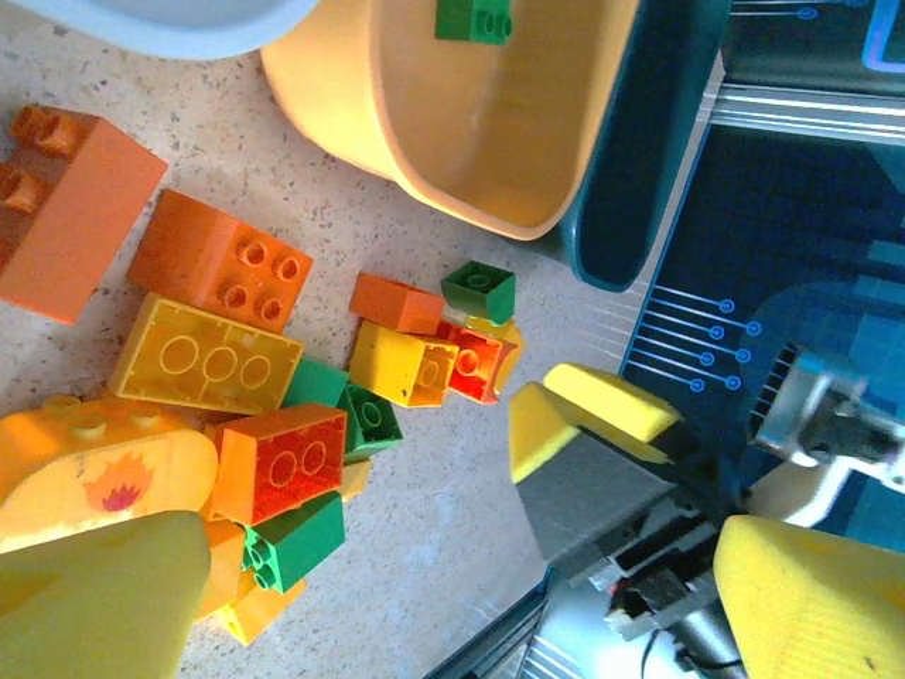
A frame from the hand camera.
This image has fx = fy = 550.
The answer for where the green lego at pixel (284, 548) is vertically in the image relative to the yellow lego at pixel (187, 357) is down.
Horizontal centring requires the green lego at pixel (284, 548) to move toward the right.
